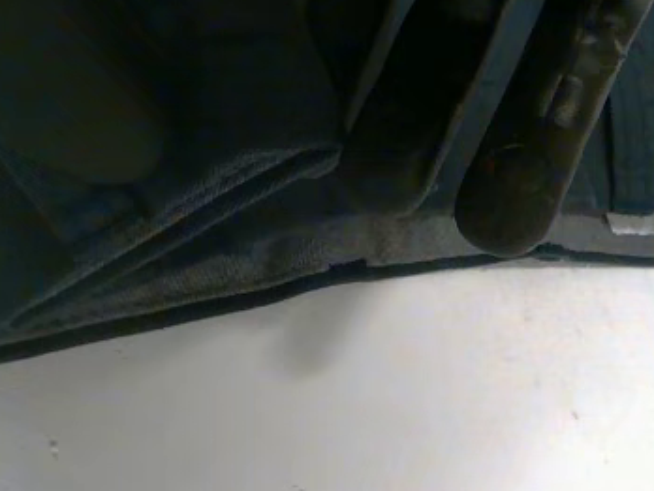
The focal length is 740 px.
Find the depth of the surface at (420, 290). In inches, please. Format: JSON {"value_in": 7.6}
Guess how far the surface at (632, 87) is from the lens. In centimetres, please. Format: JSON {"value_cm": 25.7}
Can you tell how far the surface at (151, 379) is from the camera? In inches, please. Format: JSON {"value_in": 5.8}
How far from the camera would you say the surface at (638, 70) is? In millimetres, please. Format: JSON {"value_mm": 263}
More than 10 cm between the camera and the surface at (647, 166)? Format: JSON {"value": true}
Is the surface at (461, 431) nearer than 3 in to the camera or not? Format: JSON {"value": false}
